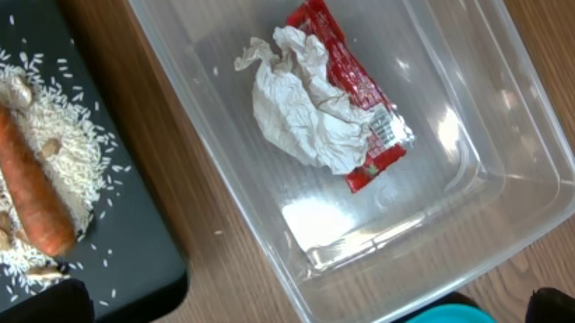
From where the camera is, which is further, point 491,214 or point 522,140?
point 491,214

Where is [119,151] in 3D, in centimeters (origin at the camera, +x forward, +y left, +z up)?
(35.0, 12.6, 0.8)

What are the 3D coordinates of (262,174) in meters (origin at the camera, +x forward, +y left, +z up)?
(0.356, 0.019, -0.010)

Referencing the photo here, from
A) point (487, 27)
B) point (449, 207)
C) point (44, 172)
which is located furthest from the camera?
point (449, 207)

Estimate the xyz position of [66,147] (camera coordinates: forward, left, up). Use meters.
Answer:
(0.343, 0.163, 0.011)

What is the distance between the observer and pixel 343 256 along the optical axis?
1.192ft

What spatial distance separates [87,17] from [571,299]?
360 millimetres

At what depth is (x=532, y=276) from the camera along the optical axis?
372 mm

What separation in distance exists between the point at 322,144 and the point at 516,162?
0.148 metres

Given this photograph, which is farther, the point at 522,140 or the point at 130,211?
the point at 130,211

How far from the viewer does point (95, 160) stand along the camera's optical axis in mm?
348

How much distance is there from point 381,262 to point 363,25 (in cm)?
18.8

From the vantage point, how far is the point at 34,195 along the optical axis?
0.325 m

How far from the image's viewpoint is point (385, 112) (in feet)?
0.960

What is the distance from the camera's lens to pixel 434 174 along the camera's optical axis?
1.185 ft

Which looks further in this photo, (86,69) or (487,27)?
(86,69)

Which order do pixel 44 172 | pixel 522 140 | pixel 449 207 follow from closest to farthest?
1. pixel 522 140
2. pixel 44 172
3. pixel 449 207

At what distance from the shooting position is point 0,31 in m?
0.341

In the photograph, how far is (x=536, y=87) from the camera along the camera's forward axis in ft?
0.832

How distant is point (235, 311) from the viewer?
363mm

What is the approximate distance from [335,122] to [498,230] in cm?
17.9

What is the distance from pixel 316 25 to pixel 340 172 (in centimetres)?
9.9
